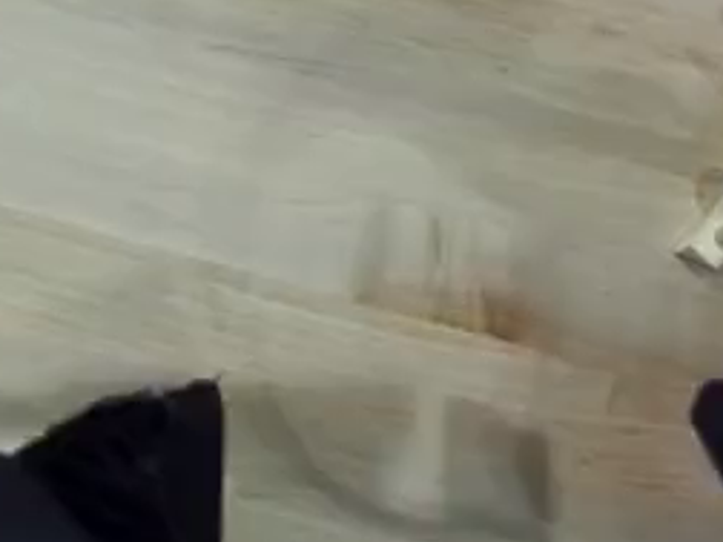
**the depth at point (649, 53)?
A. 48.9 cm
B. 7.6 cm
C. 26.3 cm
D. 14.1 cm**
A

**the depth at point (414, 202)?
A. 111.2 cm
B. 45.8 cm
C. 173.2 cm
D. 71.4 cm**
B

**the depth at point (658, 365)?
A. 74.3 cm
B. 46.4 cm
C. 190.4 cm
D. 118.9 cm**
B

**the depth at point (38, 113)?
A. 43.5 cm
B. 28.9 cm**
A

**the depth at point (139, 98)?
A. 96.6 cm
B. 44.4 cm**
B

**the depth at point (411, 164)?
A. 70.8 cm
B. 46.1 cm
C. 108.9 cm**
B

